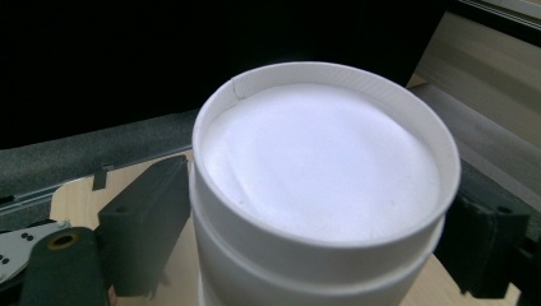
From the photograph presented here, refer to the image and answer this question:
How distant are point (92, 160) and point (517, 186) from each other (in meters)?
2.116

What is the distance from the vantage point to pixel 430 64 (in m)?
1.473

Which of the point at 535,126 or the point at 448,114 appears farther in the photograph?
the point at 448,114

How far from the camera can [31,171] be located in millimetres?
1346

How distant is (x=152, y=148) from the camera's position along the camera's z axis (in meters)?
1.481

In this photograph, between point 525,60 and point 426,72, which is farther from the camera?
point 426,72

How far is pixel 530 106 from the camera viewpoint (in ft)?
3.760

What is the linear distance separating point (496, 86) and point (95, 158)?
6.407 feet

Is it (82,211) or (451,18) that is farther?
(451,18)

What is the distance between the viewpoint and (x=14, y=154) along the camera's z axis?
55.61 inches

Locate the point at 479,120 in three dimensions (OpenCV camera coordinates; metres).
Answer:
(1.266, -0.195, 1.666)

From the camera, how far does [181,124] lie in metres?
1.603

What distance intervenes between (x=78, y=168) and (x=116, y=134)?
266 millimetres

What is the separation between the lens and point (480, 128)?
1622 mm

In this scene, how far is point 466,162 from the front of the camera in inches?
57.71

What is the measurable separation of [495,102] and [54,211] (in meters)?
1.622

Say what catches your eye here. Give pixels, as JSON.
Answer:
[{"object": "top cup", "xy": [326, 160]}]

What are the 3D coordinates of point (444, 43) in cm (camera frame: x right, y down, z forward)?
(87.4, -54.5, 137.8)
